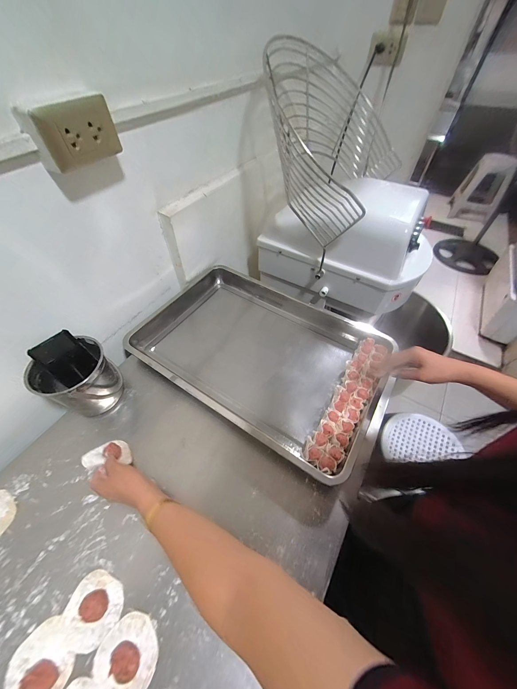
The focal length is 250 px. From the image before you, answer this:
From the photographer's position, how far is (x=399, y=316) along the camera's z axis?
1.040m

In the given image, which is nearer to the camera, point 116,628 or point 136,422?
point 116,628

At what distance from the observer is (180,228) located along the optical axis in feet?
2.084

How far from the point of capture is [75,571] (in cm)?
40.2

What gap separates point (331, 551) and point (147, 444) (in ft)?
1.283

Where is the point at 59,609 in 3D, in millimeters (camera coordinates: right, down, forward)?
(-299, 397, 375)

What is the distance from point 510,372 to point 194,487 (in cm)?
177.3

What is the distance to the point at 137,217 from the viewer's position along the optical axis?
0.564 metres

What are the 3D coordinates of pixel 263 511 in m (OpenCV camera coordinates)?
(0.008, 0.302, 0.452)

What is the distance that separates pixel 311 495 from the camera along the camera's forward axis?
469mm

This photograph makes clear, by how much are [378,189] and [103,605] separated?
1152 millimetres

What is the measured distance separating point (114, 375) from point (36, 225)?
31.0 centimetres

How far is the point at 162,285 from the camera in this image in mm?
704

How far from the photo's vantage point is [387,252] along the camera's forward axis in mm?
671

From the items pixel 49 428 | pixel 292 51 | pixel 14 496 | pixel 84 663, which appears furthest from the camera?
pixel 292 51

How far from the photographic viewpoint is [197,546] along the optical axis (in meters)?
0.304

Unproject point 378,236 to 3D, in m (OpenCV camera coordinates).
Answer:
(0.306, -0.276, 0.637)

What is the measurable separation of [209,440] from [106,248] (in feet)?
1.514

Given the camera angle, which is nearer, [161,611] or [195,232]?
[161,611]

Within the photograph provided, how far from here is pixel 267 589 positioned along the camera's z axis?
0.783ft

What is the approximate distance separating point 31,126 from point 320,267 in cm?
67.6

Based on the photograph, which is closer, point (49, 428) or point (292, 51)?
point (49, 428)

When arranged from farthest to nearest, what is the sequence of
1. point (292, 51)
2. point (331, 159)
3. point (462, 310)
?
point (462, 310) > point (331, 159) > point (292, 51)
